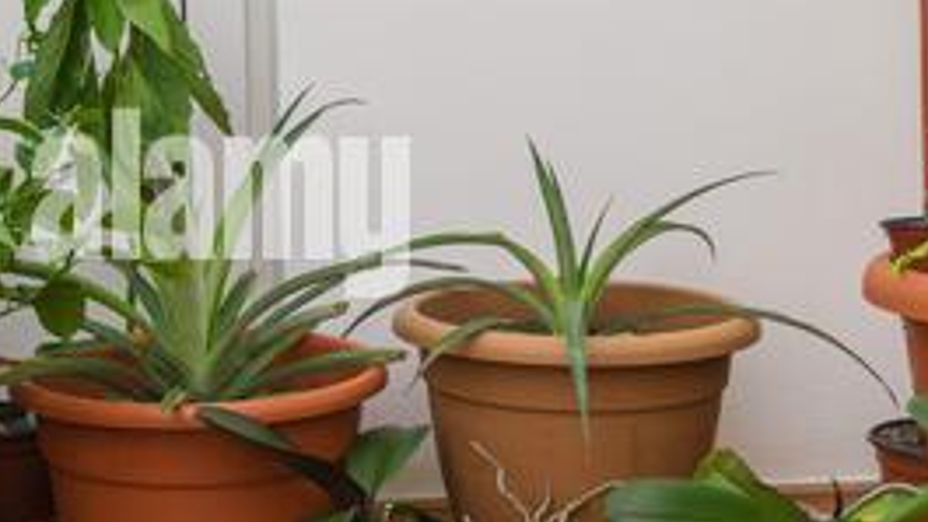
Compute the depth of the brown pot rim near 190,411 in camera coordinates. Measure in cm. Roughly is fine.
194 cm.
